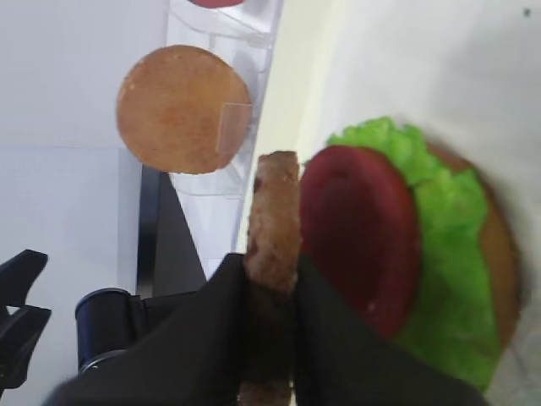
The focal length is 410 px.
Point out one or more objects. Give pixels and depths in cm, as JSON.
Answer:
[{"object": "tomato slice", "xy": [359, 238], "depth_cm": 14.8}, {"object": "patty", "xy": [272, 212], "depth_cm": 10.4}]

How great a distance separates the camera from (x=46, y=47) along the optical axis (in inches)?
25.29

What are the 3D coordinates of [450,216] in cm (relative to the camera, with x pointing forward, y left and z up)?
(12.0, -5.1, -0.7)

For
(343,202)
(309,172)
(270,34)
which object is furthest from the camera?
(270,34)

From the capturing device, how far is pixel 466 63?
0.139 meters

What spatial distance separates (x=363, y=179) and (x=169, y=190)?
625 mm

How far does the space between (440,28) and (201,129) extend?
0.193 meters

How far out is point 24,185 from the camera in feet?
3.407

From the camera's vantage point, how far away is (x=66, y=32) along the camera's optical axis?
643 millimetres

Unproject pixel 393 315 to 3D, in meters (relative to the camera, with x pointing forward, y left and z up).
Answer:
(0.134, -0.039, -0.040)

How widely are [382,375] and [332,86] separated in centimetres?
17.5

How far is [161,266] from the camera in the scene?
2.765ft

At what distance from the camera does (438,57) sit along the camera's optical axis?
14.9cm

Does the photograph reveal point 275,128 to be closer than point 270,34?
Yes

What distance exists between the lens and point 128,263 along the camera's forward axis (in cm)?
101.2

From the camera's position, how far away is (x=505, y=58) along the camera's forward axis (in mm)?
126

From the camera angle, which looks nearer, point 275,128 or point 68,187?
point 275,128

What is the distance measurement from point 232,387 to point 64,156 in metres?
1.093
